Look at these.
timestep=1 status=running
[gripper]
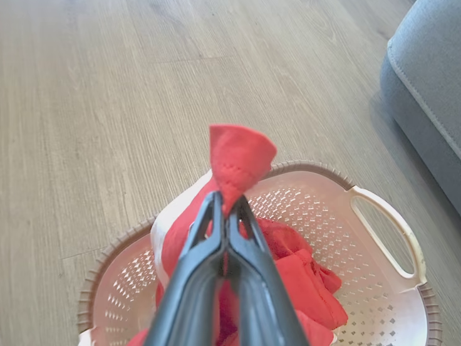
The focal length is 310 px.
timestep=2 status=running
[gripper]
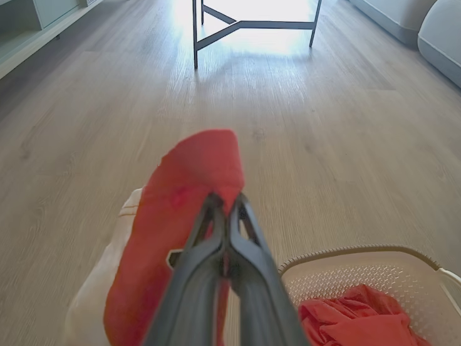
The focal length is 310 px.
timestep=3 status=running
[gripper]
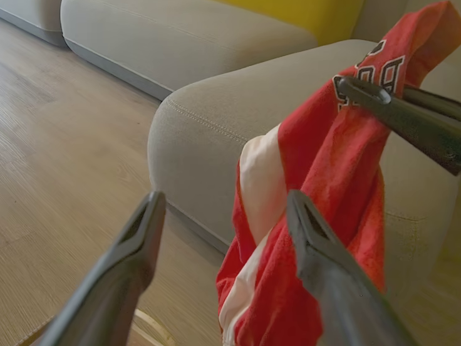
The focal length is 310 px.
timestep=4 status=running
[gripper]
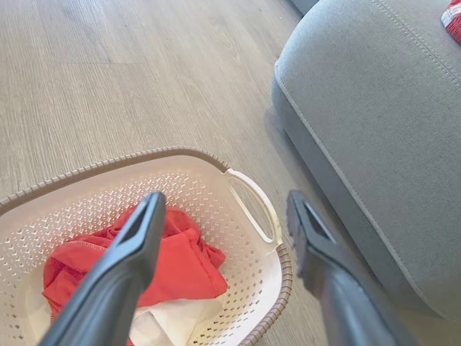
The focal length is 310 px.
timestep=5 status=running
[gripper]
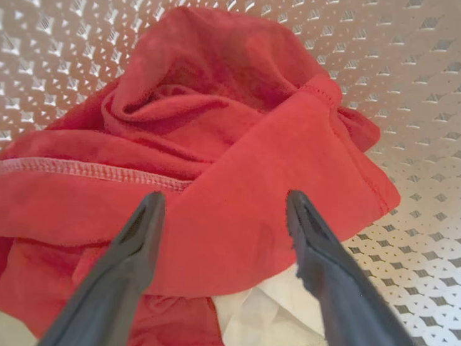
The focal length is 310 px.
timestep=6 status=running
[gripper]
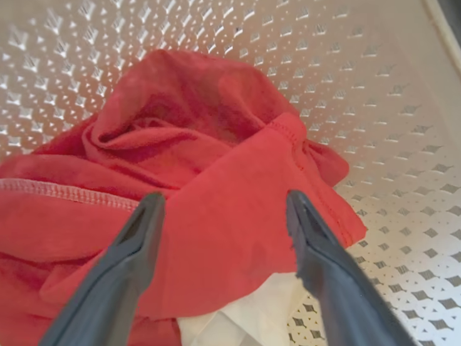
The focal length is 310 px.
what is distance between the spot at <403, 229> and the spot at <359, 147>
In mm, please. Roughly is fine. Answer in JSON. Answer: {"estimate_mm": 61}
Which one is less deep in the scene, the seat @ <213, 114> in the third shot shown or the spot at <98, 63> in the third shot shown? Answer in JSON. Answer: {"estimate": "seat @ <213, 114> in the third shot shown"}
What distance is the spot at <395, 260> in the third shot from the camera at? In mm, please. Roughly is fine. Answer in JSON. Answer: {"estimate_mm": 433}
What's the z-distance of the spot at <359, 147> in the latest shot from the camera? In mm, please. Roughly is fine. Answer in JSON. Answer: {"estimate_mm": 202}
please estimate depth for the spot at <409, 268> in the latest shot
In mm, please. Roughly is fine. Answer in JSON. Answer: {"estimate_mm": 192}
